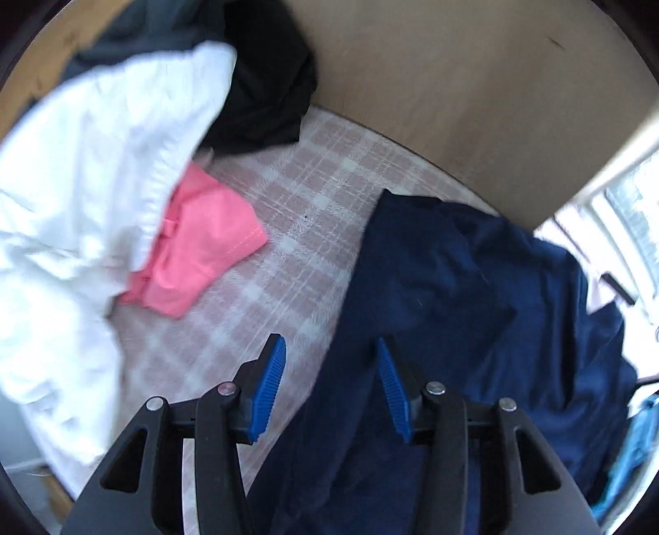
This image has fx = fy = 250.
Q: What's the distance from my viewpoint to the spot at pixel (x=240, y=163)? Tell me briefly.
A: From the lens, the spot at pixel (x=240, y=163) is about 16.8 cm away.
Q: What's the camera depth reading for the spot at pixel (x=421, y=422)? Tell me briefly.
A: The spot at pixel (x=421, y=422) has a depth from the camera of 6.5 cm.
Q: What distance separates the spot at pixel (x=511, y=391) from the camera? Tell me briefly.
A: The z-distance from the camera to the spot at pixel (x=511, y=391) is 13.3 cm.
